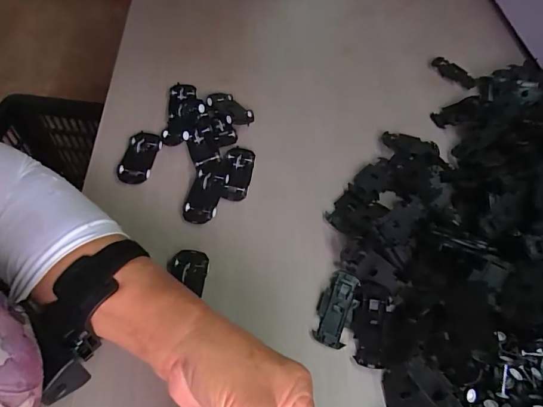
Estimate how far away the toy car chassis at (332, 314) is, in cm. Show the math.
Edges: (347, 272), (324, 345)
Physical size: about 6.4 cm
Size in pixels = sqrt((347 - 324)^2 + (345 - 272)^2) = 77 px
Focal length: about 380 px
Depth = focal length * physical size / size in pixels = 380 * 6.4 / 77 = 31.6 cm
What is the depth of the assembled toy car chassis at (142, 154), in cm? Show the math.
Edges: (149, 132), (127, 184)
Physical size: about 5.6 cm
Size in pixels = sqrt((149 - 127)^2 + (184 - 132)^2) = 56 px
Depth = focal length * physical size / size in pixels = 380 * 5.6 / 56 = 38.0 cm
